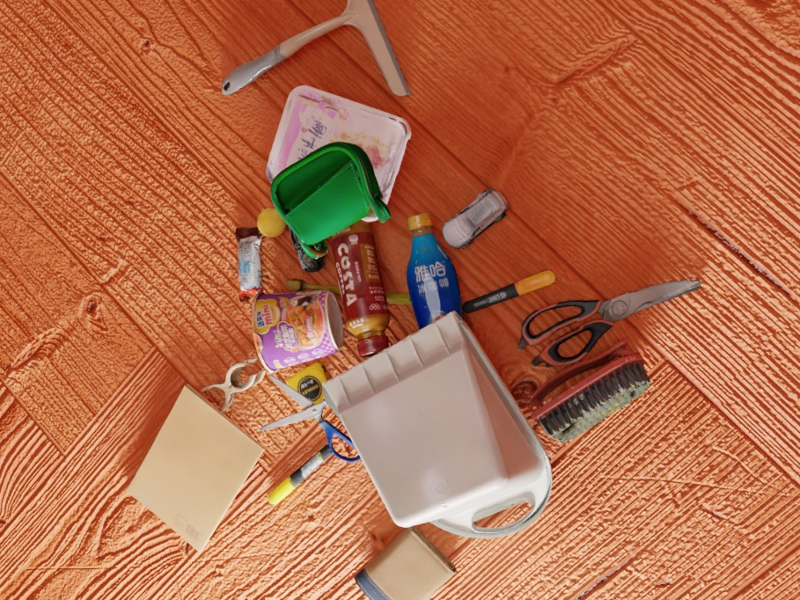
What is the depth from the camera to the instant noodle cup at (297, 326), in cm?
106.5
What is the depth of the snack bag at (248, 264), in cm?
112.3
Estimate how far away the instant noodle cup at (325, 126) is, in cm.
105.0
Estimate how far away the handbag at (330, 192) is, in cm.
99.8
